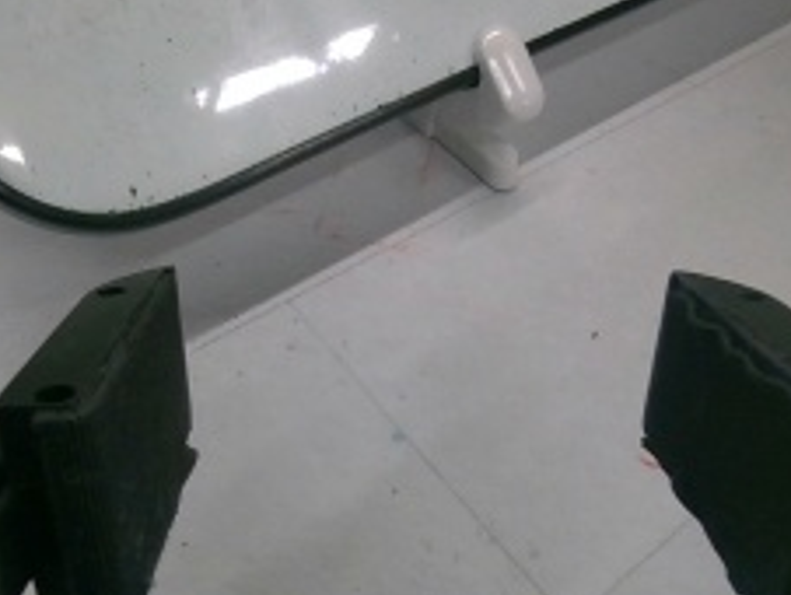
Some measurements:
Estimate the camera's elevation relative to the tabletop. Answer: 0.139 m
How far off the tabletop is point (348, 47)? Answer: 0.041 m
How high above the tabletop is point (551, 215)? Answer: 0.000 m
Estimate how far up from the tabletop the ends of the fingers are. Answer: 0.051 m
